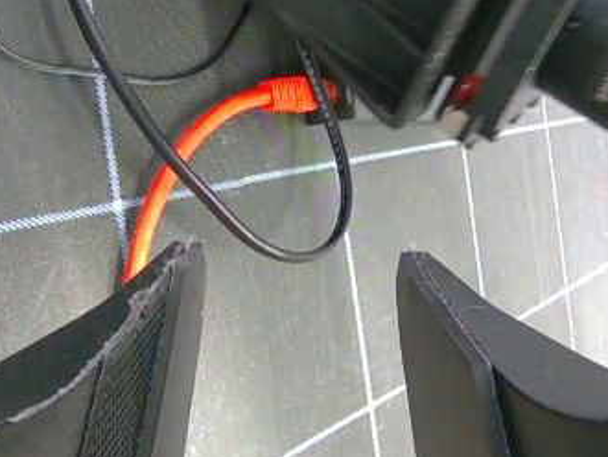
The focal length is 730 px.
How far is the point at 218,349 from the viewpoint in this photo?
26.3cm

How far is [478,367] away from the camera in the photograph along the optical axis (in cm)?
8.7

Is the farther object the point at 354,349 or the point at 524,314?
the point at 524,314

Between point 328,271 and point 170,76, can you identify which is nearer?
point 170,76

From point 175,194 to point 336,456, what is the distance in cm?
13.2

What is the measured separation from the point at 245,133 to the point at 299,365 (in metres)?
0.094

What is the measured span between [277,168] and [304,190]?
0.018m

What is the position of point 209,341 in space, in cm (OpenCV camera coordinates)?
(-3.3, 4.0, 26.0)

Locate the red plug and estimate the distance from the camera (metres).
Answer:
(286, 96), 0.272 metres

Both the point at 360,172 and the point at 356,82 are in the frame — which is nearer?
the point at 356,82

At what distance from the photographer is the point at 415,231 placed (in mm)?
350

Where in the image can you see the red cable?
(157,190)

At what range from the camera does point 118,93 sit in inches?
9.02

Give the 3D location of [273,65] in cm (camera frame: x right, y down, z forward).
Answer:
(-1.2, -6.5, 28.6)

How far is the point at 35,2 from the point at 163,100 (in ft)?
0.171

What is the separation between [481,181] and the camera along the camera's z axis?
1.300 ft

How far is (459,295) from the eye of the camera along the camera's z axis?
11.5cm

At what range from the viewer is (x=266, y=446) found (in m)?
0.277

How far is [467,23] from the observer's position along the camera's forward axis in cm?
19.7
